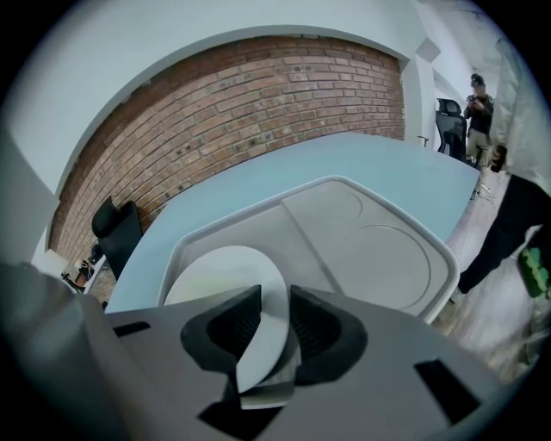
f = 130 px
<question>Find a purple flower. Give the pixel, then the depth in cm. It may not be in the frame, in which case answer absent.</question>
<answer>absent</answer>
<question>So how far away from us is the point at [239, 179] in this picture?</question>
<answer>The camera is 47.3 centimeters from the point at [239, 179].</answer>
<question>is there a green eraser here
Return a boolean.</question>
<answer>False</answer>
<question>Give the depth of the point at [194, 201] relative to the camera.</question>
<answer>Roughly 45.8 centimeters from the viewpoint.</answer>
